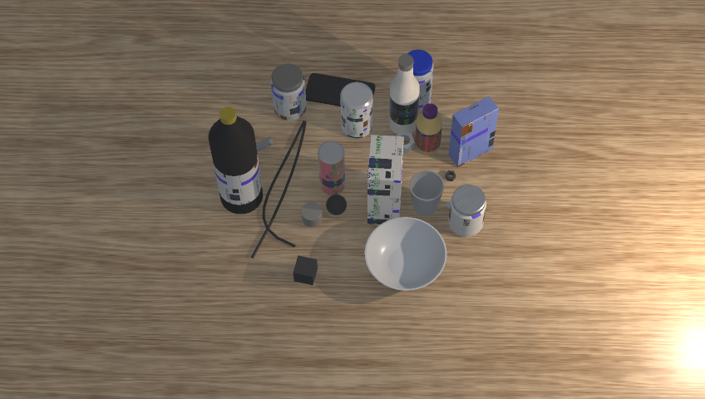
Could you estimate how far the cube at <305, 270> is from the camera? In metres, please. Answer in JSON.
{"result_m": 2.62}
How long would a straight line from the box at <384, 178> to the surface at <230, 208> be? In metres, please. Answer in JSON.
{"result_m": 0.35}
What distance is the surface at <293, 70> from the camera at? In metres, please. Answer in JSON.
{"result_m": 2.76}
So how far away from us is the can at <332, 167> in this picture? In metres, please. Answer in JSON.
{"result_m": 2.65}
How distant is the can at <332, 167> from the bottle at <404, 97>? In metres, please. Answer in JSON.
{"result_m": 0.21}
